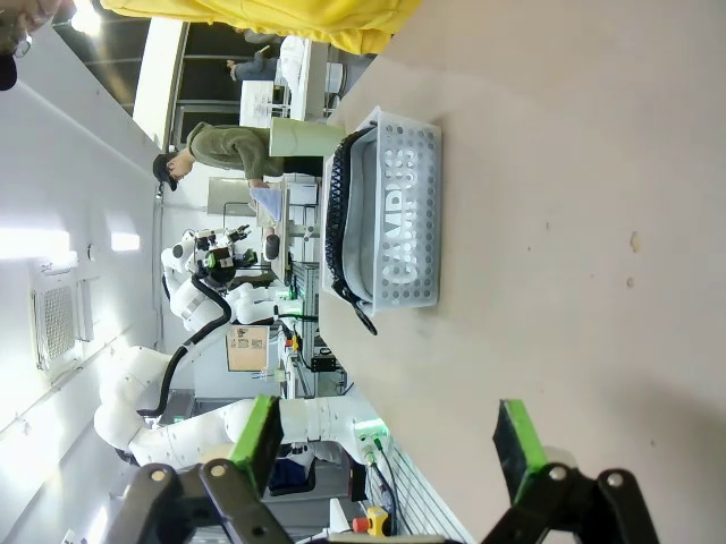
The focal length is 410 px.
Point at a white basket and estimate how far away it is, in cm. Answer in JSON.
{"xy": [397, 158], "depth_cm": 41.3}
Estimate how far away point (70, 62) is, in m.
2.07
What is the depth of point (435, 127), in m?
0.42
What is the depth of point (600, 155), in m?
0.21
